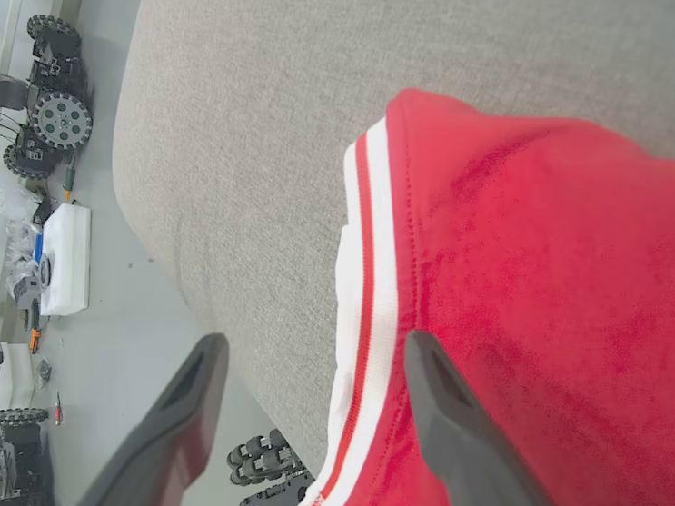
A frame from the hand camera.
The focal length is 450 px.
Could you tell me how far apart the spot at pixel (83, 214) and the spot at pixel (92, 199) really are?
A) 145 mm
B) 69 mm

B

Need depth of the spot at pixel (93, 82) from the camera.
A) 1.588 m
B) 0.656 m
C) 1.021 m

A

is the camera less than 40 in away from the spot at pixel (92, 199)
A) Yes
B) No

B

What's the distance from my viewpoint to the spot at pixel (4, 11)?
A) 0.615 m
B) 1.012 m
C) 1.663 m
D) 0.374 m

C

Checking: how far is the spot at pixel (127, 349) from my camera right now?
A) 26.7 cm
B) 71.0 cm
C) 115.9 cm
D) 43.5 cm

C

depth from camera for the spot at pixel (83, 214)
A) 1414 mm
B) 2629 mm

A

